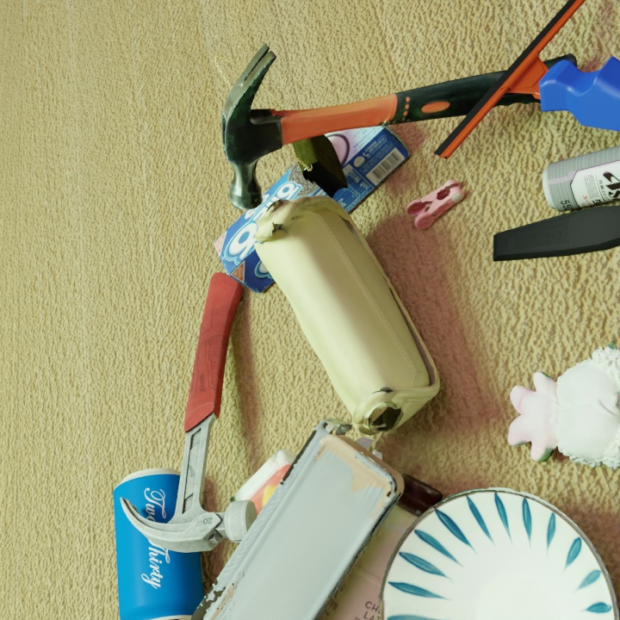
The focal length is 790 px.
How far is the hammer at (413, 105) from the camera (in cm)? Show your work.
Opposite edges: (229, 193), (503, 72)
Actual span across the line of sight ≈ 26.2 cm
Span in the image = sqrt((503 - 229)^2 + (193 - 72)^2) = 300 px
Distance = focal length * actual span / span in the image = 790 * 26.2 / 300 = 69.0 cm
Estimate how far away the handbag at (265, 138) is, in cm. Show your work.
Opposite edges: (266, 45), (244, 210)
Actual span across the line of sight ≈ 15.2 cm
Span in the image = sqrt((266 - 244)^2 + (210 - 45)^2) = 166 px
Distance = focal length * actual span / span in the image = 790 * 15.2 / 166 = 72.3 cm
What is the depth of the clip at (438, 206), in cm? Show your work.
Opposite edges: (413, 223), (465, 192)
Actual span across the line of sight ≈ 5.9 cm
Span in the image = sqrt((465 - 413)^2 + (223 - 192)^2) = 61 px
Distance = focal length * actual span / span in the image = 790 * 5.9 / 61 = 76.4 cm
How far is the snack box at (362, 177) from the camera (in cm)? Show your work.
Opposite edges: (229, 274), (389, 129)
Actual span across the line of sight ≈ 22.9 cm
Span in the image = sqrt((389 - 229)^2 + (274 - 129)^2) = 216 px
Distance = focal length * actual span / span in the image = 790 * 22.9 / 216 = 83.8 cm
